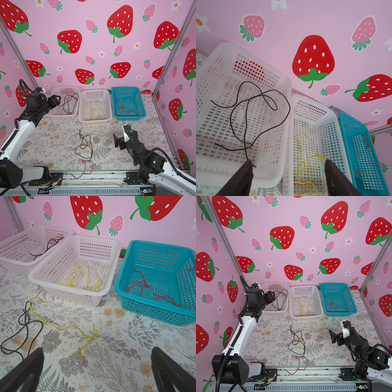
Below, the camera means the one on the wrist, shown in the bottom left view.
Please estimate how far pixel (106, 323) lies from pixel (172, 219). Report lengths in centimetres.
49.2
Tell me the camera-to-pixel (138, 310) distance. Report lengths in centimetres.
35.1
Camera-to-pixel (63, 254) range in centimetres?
48.5
